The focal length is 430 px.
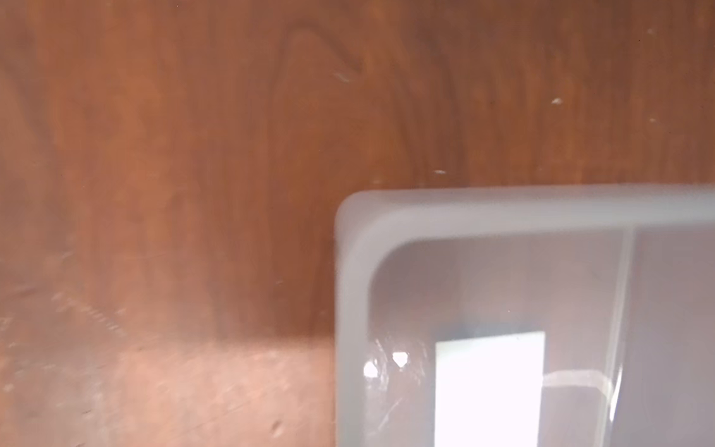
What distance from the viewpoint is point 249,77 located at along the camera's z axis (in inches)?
4.73

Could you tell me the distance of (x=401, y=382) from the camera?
0.136 meters

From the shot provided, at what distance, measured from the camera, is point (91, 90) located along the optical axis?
11.5cm

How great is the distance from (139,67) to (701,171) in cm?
17.5

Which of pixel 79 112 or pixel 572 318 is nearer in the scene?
pixel 79 112

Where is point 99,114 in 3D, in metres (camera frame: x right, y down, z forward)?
(-0.070, -0.028, 0.117)

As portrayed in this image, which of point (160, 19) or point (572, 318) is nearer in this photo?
point (160, 19)

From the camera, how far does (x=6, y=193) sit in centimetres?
11.7

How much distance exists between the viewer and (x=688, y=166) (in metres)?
0.141

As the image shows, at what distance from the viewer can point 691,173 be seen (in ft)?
0.466

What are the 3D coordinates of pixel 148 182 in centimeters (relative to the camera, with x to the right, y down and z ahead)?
(-6.0, -1.1, 12.1)

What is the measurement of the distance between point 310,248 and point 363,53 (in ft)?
0.178

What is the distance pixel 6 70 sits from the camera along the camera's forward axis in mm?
112

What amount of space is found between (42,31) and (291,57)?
6.4cm

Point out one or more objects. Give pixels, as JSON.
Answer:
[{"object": "storage box", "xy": [683, 203]}]

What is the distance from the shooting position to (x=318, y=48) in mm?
121

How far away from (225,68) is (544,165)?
9.8 centimetres
